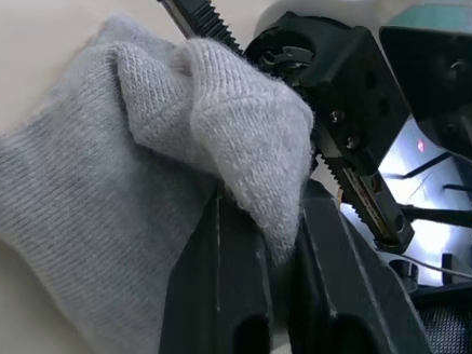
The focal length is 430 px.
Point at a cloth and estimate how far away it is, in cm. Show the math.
Location: (98, 187)
Edge pixels: (44, 285), (271, 79)
Size in pixels = √((271 - 44)² + (285 - 79)²) = 307 px
Actual size ≈ 6.5 cm
Depth = focal length × actual size / size in pixels = 430 × 6.5 / 307 = 9.1 cm
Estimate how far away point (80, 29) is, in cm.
15.0
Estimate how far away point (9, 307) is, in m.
0.099
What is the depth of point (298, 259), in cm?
6.6
